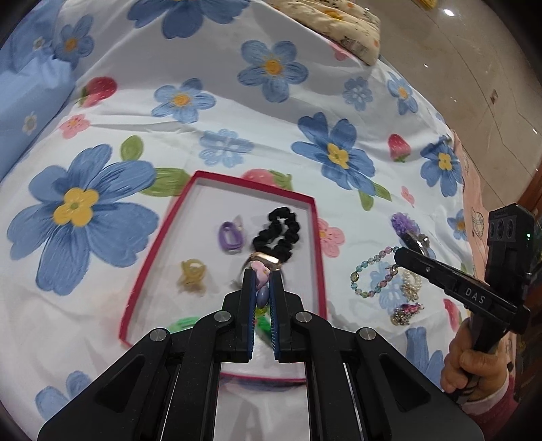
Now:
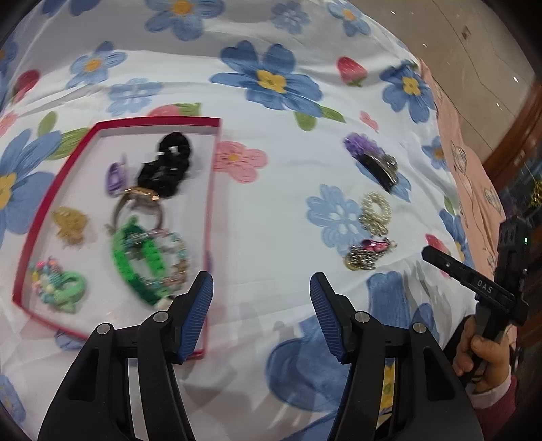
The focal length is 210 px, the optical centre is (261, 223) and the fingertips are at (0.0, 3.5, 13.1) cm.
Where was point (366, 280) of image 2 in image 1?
[404, 332]
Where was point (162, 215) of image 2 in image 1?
[283, 280]
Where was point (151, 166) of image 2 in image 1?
[265, 234]
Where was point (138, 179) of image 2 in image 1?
[253, 243]
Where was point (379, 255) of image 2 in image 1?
[412, 315]
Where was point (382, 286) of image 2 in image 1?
[414, 337]
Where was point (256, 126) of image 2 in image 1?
[334, 204]
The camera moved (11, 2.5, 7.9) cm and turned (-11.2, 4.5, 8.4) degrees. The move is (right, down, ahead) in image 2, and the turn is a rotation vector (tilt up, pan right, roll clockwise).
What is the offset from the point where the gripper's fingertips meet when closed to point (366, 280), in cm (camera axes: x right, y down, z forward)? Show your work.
In image 1: (404, 332)
Lens distortion: too large to triangulate
Depth by eye ~ 20.0 cm
Right of the camera ~ 11.4 cm
Down from the camera ~ 6.1 cm
From the fingertips = (right, down, depth) - fingertips = (11.4, 6.1, 20.0) - (0.0, 3.5, 13.1) = (11.4, 2.6, 6.9) cm
Would closing now pinch that exact spot? no
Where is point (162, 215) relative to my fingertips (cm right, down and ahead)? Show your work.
In image 1: (283, 280)
Lens distortion: too large to triangulate
Depth by eye ~ 18.8 cm
Right of the camera ~ -9.7 cm
Down from the camera ~ -0.8 cm
From the fingertips = (right, down, depth) - fingertips = (-9.7, -0.8, 18.8) - (0.0, 3.5, 13.1) = (-9.7, -4.3, 5.7) cm
Would closing now pinch that exact spot? no
